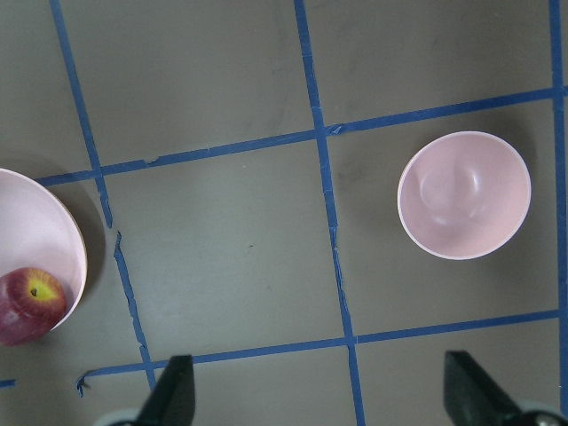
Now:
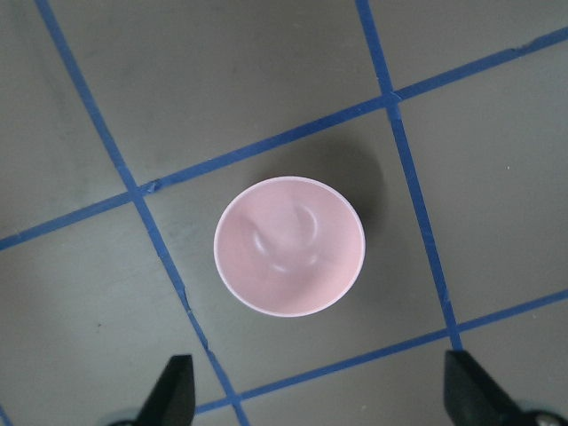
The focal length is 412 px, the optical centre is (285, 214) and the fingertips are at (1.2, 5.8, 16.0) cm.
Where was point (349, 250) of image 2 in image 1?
[508, 211]
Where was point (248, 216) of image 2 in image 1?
[421, 167]
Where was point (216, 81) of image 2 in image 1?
[417, 48]
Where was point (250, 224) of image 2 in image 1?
[419, 176]
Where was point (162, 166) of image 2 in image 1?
[350, 113]
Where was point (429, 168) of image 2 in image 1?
out of view
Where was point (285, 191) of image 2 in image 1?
[462, 149]
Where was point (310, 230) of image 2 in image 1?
[467, 192]
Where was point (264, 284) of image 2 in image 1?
[417, 231]
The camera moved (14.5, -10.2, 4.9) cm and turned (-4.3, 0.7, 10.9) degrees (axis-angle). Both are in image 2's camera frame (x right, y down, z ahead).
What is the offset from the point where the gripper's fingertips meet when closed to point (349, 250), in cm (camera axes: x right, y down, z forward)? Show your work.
Match in image 1: (508, 211)
Lens distortion: small
With the camera's turn undone = (508, 211) rotated by (4.3, -0.7, -10.9) degrees = (496, 139)
Parallax in x = 496 - 349 = 147 px
Pixels from centre = 496 - 285 = 211 px
Depth = (focal length · move right - pixels from centre · move ahead) / parallax = (412 · 14.5 - 211 · 4.9) / 147 = (5974 - 1033.9) / 147 = 4940.1 / 147 = 33.6 cm
Right of the camera = (x - centre x) · depth / focal length = (349 - 285) · 33.6 / 412 = 5.2 cm
Down from the camera = (y - centre y) · depth / focal length = (250 - 214) · 33.6 / 412 = 2.9 cm
Offset = (right, down, depth) - fingertips = (5.2, 2.9, 33.6) - (1.2, 5.8, 16.0) = (4.0, -2.9, 17.6) cm
Is that point where the fingertips would close? no
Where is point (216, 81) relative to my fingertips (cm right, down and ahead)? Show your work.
Match in image 1: (417, 48)
Lens distortion: small
With the camera's turn undone = (417, 48) rotated by (4.3, -0.7, -10.9) degrees = (378, -11)
Parallax in x = 378 - 216 = 162 px
Pixels from centre = 378 - 285 = 93 px
Depth = (focal length · move right - pixels from centre · move ahead) / parallax = (412 · 14.5 - 93 · 4.9) / 162 = (5974 - 455.7) / 162 = 5518.3 / 162 = 34.1 cm
Right of the camera = (x - centre x) · depth / focal length = (216 - 285) · 34.1 / 412 = -5.7 cm
Down from the camera = (y - centre y) · depth / focal length = (81 - 214) · 34.1 / 412 = -11.0 cm
Offset = (right, down, depth) - fingertips = (-5.7, -11.0, 34.1) - (1.2, 5.8, 16.0) = (-6.9, -16.8, 18.1) cm
Is that point where the fingertips would close? no
